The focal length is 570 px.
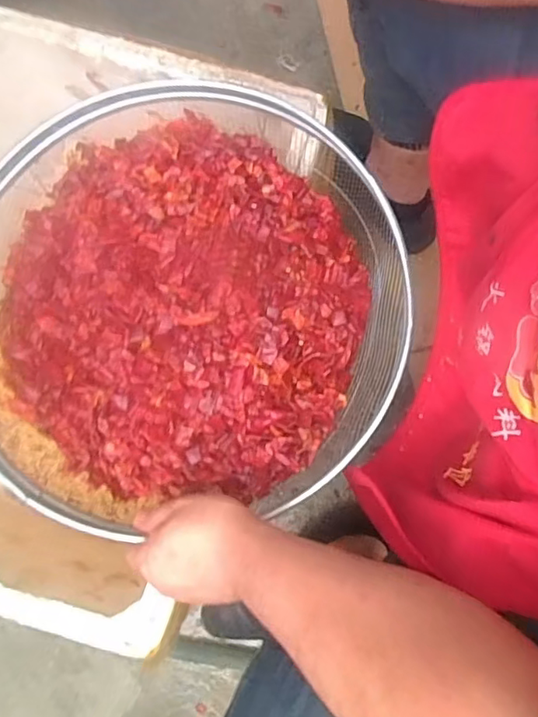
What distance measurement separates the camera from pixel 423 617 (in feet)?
0.939

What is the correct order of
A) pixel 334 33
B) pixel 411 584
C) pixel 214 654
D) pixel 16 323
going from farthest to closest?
pixel 334 33 → pixel 214 654 → pixel 16 323 → pixel 411 584

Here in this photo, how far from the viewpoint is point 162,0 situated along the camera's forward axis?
0.958m

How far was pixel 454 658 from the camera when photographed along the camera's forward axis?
26.1cm

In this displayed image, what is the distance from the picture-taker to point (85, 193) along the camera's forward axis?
55.1 cm

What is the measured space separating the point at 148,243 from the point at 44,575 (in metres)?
0.354

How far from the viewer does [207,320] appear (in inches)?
19.88

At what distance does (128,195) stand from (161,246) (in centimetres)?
5.9

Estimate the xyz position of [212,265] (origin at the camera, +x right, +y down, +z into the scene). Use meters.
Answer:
(-0.048, -0.084, 0.510)

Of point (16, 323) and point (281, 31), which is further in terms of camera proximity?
point (281, 31)

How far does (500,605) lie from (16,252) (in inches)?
19.64

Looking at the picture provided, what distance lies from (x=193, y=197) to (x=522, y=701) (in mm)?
450

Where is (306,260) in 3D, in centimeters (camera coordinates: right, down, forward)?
(3.6, -9.2, 52.2)

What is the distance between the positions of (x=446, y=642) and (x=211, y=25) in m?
0.987

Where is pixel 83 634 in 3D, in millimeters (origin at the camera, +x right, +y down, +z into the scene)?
(-164, 247, 554)

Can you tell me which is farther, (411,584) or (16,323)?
(16,323)

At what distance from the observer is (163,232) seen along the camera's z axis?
52.7 cm

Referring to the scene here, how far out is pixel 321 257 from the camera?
52.5cm

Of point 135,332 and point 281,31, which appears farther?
point 281,31

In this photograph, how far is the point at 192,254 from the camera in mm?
517

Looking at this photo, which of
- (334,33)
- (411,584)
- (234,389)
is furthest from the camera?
(334,33)

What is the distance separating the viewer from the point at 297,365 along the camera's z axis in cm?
52.7

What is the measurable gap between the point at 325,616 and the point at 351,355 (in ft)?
0.840
